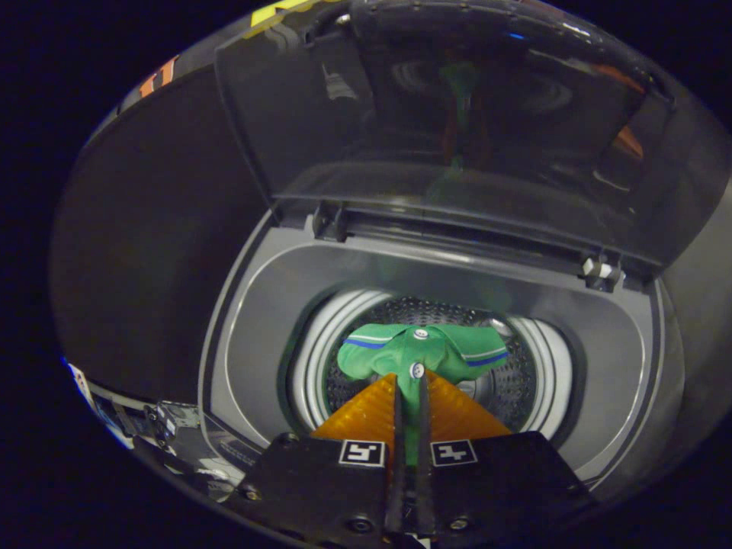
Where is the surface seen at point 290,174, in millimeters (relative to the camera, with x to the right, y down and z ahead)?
(-76, -107, 210)

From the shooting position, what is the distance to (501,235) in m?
0.171

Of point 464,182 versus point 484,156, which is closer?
point 484,156

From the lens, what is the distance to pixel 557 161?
10.3 centimetres

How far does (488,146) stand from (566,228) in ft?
0.314

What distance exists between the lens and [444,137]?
12.7 centimetres

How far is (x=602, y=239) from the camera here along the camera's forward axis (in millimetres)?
124

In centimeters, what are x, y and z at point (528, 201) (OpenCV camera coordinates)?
(11.2, -6.1, 13.9)

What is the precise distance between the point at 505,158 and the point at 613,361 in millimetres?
196

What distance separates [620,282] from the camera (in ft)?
0.397

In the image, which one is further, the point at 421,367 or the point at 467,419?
the point at 421,367

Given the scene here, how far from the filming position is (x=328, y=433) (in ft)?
0.257

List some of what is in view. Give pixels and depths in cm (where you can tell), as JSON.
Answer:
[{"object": "green garment", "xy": [420, 352], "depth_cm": 13.9}, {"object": "drum", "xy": [453, 382]}, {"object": "washing machine", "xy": [255, 319]}]

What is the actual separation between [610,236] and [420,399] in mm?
198

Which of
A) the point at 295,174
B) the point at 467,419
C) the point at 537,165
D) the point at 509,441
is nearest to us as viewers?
the point at 509,441

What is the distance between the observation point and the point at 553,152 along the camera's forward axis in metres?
0.099

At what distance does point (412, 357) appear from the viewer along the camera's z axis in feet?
0.447

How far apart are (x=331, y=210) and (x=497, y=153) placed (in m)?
0.155
